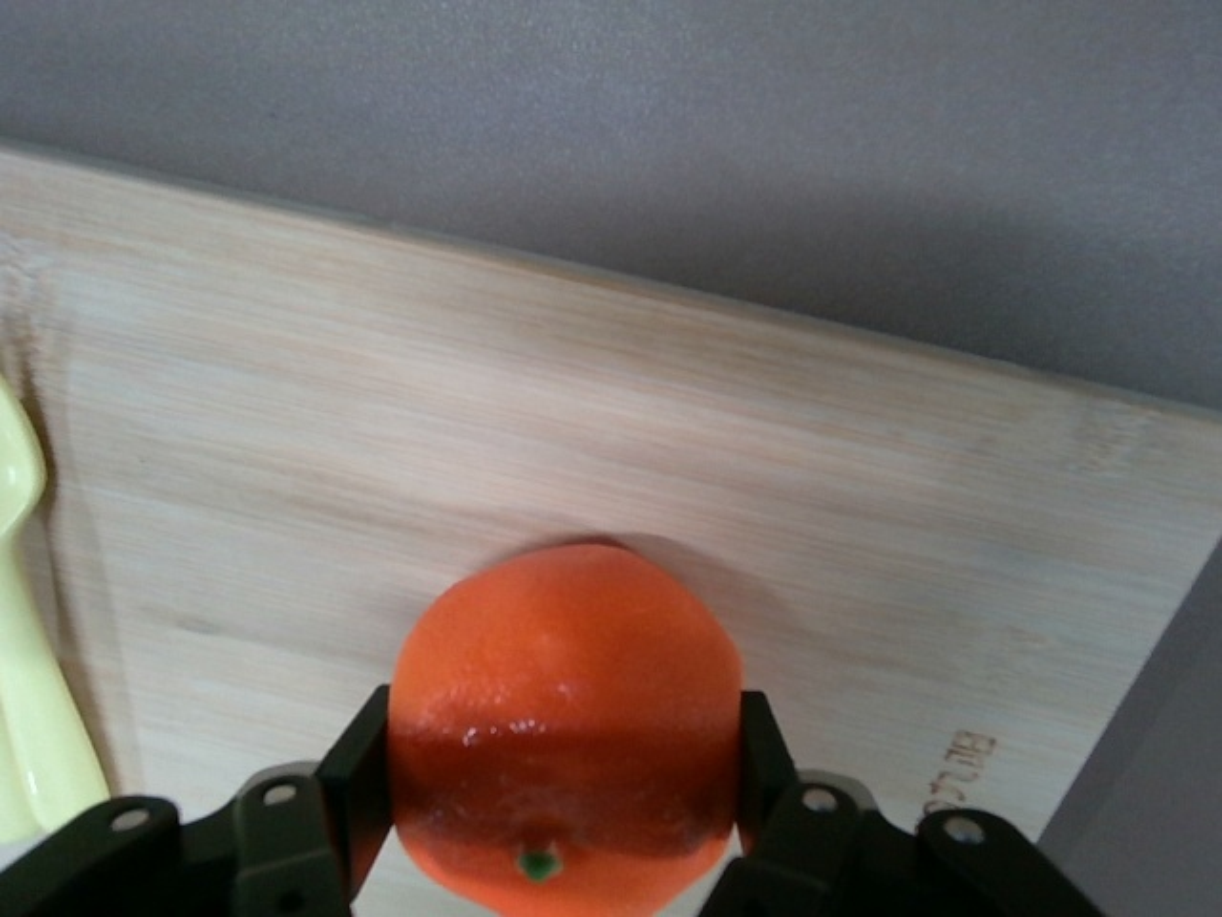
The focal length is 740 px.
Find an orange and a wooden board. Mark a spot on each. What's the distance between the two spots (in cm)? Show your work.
Orange: at (562, 740), depth ≈ 12.5 cm
Wooden board: at (308, 419), depth ≈ 16.5 cm
Gap across the image ≈ 8.2 cm
Depth gap = 16.5 − 12.5 = 4.0 cm
Total distance = √(gap across the image² + depth gap²) = √(8.2² + 4.0²) = 9.1 cm
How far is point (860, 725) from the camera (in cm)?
18.0
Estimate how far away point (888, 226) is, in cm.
14.7
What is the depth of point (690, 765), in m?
0.13
